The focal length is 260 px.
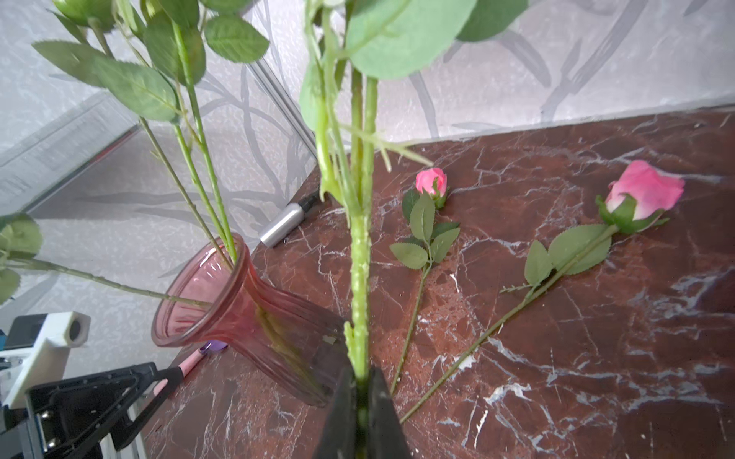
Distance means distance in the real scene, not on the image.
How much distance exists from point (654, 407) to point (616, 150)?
11.15 inches

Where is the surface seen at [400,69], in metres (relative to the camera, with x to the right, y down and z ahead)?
(0.012, -0.043, 0.073)

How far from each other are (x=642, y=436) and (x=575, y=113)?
413 millimetres

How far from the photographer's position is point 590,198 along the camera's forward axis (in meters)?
0.32

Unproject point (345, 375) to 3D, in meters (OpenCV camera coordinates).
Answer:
(-0.004, 0.046, 0.087)

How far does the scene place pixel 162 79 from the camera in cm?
18.7

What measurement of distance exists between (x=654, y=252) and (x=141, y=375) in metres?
0.50

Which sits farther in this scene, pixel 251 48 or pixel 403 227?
pixel 403 227

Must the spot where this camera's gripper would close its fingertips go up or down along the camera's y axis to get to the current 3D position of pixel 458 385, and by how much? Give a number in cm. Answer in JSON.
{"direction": "down", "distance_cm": 10.1}

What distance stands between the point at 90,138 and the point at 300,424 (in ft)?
1.96

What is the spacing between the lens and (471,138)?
0.49m

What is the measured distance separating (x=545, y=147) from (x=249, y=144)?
2.162 feet

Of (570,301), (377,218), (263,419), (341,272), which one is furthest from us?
(377,218)

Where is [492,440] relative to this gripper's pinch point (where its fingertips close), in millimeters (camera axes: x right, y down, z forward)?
(123, 127, 139)

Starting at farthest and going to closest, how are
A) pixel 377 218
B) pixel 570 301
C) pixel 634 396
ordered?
pixel 377 218 → pixel 570 301 → pixel 634 396

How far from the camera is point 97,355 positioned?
20.59 inches

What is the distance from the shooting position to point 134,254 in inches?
21.60

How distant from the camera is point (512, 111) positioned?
1.523ft

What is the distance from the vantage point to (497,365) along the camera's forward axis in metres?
0.27

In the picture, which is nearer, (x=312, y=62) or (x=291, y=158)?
(x=312, y=62)

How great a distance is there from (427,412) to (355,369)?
23.8cm

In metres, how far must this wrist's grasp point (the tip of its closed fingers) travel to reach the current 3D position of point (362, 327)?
0.02

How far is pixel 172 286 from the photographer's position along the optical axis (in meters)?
0.24

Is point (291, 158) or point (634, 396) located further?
point (291, 158)

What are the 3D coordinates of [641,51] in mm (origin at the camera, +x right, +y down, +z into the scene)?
(366, -217, 334)

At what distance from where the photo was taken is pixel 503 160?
42.1 cm

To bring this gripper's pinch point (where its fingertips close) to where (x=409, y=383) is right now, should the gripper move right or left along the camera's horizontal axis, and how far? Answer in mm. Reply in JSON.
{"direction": "right", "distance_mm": 60}
